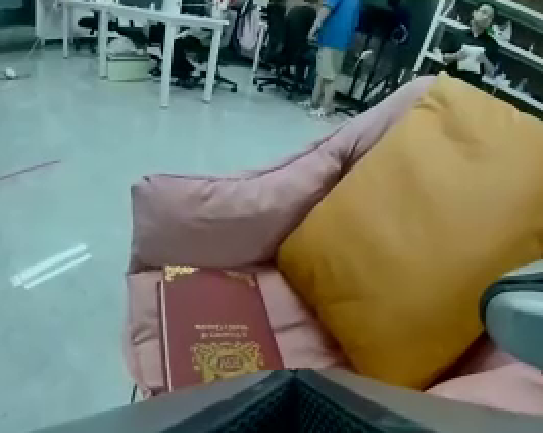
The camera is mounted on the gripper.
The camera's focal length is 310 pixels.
> How far off is the spot at (529, 101) from whoever took this picture in cm? Tell me briefly.
It's about 244.2 cm away.
> The cushion @ (441, 221) and the spot at (211, 272): which is further from the camera? Tell me briefly.
The spot at (211, 272), by depth.
> From where the camera sits, does the spot at (213, 188) lie nearer than the book @ (219, 331)? Return a boolean.
false
> How far does the camera sit from the spot at (147, 68) in cm? Tell me briefly.
It's 298.7 cm away.
> Between the spot at (213, 188) and the cushion @ (441, 221), how far is it in cm? Tell me briefly.
They're about 37.1 cm apart.
